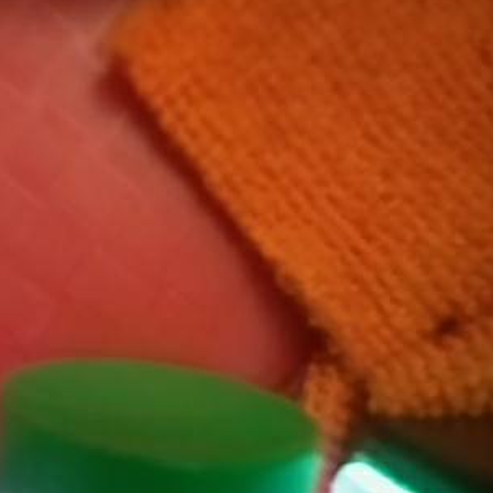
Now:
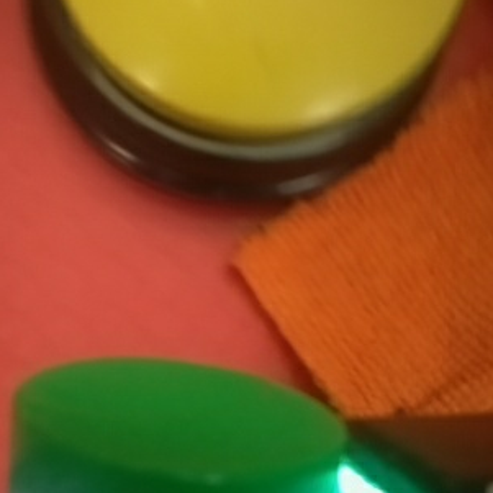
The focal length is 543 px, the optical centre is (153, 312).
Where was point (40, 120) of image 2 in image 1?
out of view
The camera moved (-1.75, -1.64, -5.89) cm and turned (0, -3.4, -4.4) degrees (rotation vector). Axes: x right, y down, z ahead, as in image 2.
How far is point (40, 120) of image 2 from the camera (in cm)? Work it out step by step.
In image 1: out of view, so can't triangulate
Estimated depth: about 12.4 cm
